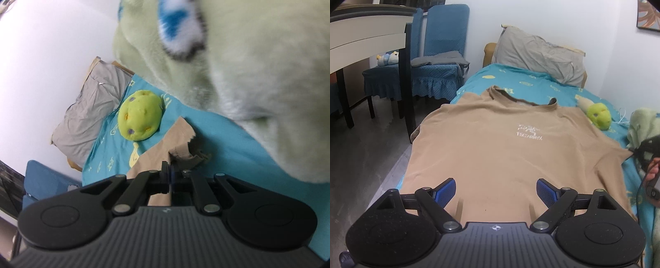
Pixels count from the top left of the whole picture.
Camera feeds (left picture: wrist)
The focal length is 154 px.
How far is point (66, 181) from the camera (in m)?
1.05
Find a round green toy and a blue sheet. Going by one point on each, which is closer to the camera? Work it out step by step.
Round green toy: at (139, 115), depth ≈ 36.8 cm
Blue sheet: at (227, 134), depth ≈ 20.1 cm
Comparison: 20.1 < 36.8
Closer to the camera: blue sheet
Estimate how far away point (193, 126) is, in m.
0.27
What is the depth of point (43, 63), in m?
0.80
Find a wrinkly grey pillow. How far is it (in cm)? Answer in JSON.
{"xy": [91, 111], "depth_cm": 85.2}
